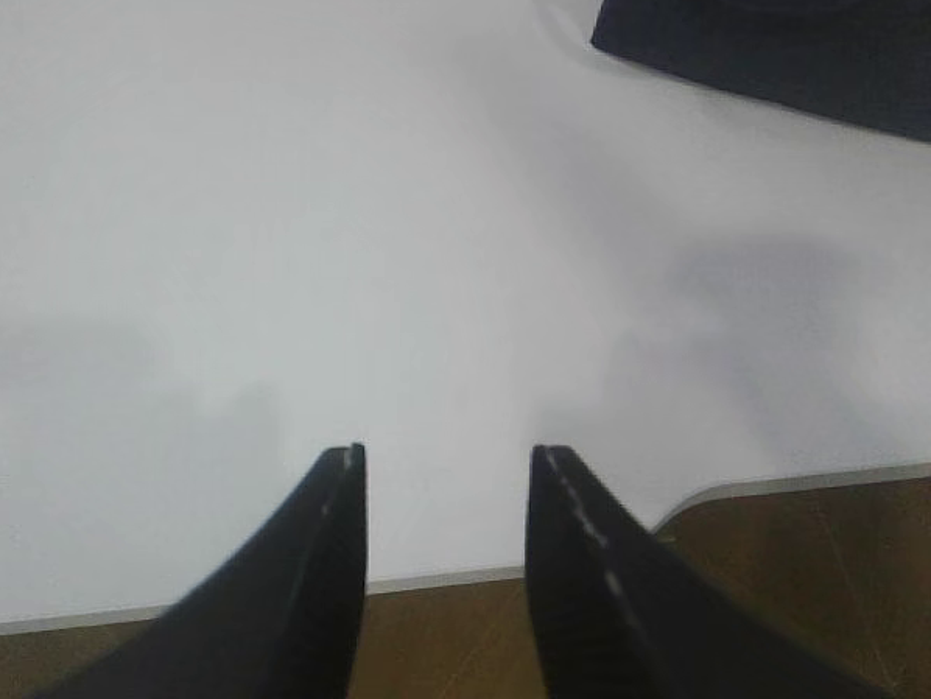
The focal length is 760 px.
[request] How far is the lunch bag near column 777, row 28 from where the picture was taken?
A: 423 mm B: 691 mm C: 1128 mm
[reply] A: 423 mm
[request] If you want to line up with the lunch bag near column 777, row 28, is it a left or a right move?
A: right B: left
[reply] A: right
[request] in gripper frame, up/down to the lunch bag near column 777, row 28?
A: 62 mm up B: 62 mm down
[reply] A: 62 mm up
